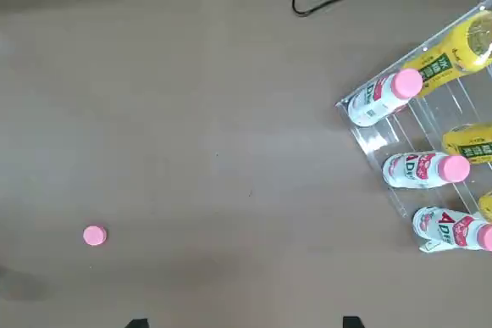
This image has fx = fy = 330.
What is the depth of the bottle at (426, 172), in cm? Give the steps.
Real span ≈ 5.5 cm
Endpoints: (425, 153), (427, 187)
Span in pixels = √((427 − 425)² + (187 − 153)²) = 34 px
Distance = focal length × real span / span in pixels = 330 × 5.5 / 34 = 53.4 cm
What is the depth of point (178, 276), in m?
0.657
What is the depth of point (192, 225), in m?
0.648
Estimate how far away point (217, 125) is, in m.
0.633
